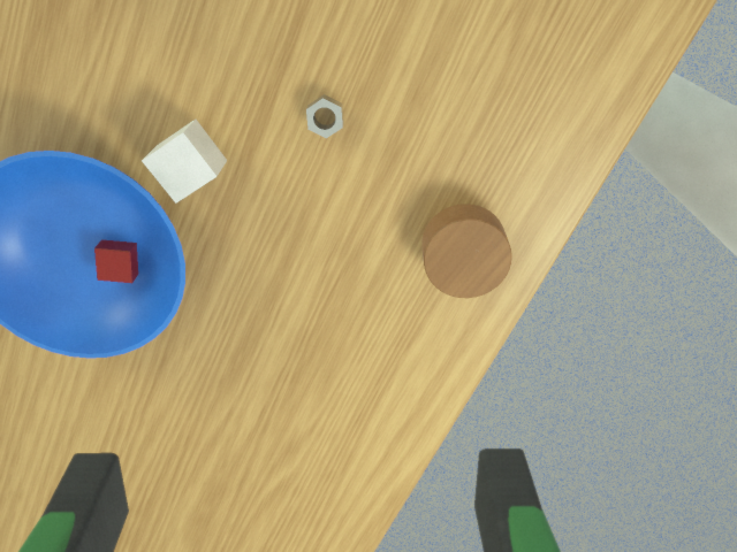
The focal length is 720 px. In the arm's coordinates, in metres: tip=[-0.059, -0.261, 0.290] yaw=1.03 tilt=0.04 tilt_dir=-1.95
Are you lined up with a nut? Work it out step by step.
Nut: at (319, 127)
Spot straight below the gripper: (356, 100)
Gap right in the picture: about -0.020 m
Gap up in the picture: about -0.013 m
Picture right, in the arm's axes = (cos(yaw), sin(yaw)) = (cos(1.03), sin(1.03)) = (0.515, 0.857)
Picture up, in the arm's axes = (-sin(yaw), cos(yaw)) = (-0.857, 0.515)
Move = gap right * picture right + gap up * picture up = -0.020 * (0.515, 0.857) + (-0.013) * (-0.857, 0.515) = (0.001, -0.024) m
Goal = tip + move = (-0.059, -0.261) + (0.001, -0.024) = (-0.058, -0.285) m
Length of the move = sqrt(0.001^2 + (-0.024)^2) = 0.024 m
Lined up (within 0.02 m)? 0.024 >= 0.02, so no
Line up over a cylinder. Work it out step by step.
Cylinder: at (465, 251)
Spot straight below the gripper: (356, 100)
Gap right in the picture: about 0.064 m
Gap up in the picture: about -0.081 m
Picture right, in the arm's axes = (cos(yaw), sin(yaw)) = (cos(1.03), sin(1.03)) = (0.515, 0.857)
Picture up, in the arm's axes = (-sin(yaw), cos(yaw)) = (-0.857, 0.515)
Move = gap right * picture right + gap up * picture up = 0.064 * (0.515, 0.857) + (-0.081) * (-0.857, 0.515) = (0.102, 0.013) m
Goal = tip + move = (-0.059, -0.261) + (0.102, 0.013) = (0.043, -0.248) m
Length of the move = sqrt(0.102^2 + 0.013^2) = 0.103 m
Lined up already (within 0.02 m)? 0.103 >= 0.02, so no
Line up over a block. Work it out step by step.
Block: at (185, 161)
Spot straight below the gripper: (356, 100)
Gap right in the picture: about -0.091 m
Gap up in the picture: about -0.028 m
Picture right, in the arm's axes = (cos(yaw), sin(yaw)) = (cos(1.03), sin(1.03)) = (0.515, 0.857)
Picture up, in the arm's axes = (-sin(yaw), cos(yaw)) = (-0.857, 0.515)
Move = gap right * picture right + gap up * picture up = -0.091 * (0.515, 0.857) + (-0.028) * (-0.857, 0.515) = (-0.023, -0.092) m
Goal = tip + move = (-0.059, -0.261) + (-0.023, -0.092) = (-0.082, -0.353) m
Length of the move = sqrt((-0.023)^2 + (-0.092)^2) = 0.095 m
Lined up already (within 0.02 m)? 0.095 >= 0.02, so no
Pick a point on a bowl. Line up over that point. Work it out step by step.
Bowl: at (61, 257)
Spot straight below the gripper: (356, 100)
Gap right in the picture: about -0.181 m
Gap up in the picture: about -0.096 m
Picture right, in the arm's axes = (cos(yaw), sin(yaw)) = (cos(1.03), sin(1.03)) = (0.515, 0.857)
Picture up, in the arm's axes = (-sin(yaw), cos(yaw)) = (-0.857, 0.515)
Move = gap right * picture right + gap up * picture up = -0.181 * (0.515, 0.857) + (-0.096) * (-0.857, 0.515) = (-0.011, -0.205) m
Goal = tip + move = (-0.059, -0.261) + (-0.011, -0.205) = (-0.070, -0.466) m
Length of the move = sqrt((-0.011)^2 + (-0.205)^2) = 0.205 m
Lined up already (within 0.02 m)? 0.205 >= 0.02, so no
